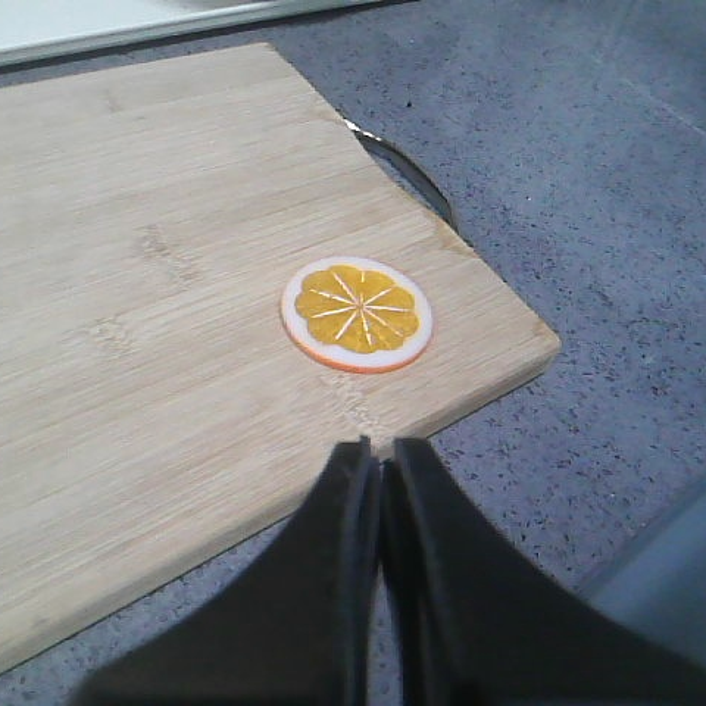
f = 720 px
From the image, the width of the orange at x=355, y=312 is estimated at 5.8cm.
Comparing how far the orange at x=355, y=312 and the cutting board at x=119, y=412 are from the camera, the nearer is the cutting board.
